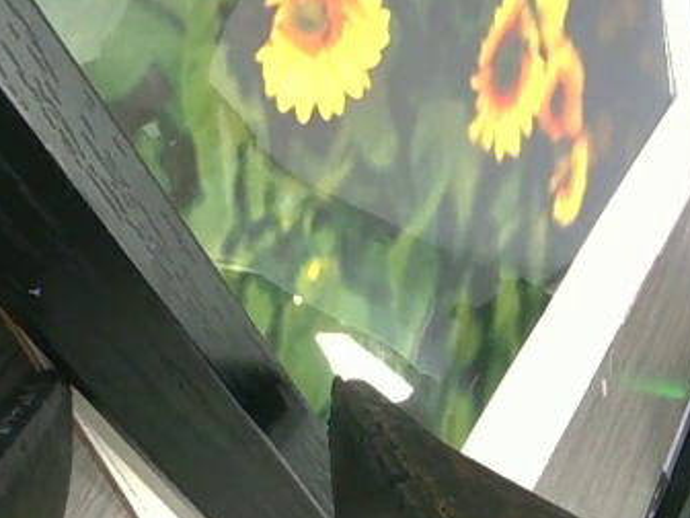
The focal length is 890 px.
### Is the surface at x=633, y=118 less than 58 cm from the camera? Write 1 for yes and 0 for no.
1

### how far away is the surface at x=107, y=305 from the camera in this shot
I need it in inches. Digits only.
5.5

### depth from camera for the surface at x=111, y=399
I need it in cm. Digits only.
15.0

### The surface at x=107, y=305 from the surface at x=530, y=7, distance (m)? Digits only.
0.178

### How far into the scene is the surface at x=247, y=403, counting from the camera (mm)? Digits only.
165

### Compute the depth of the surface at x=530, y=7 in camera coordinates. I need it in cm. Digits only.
27.0

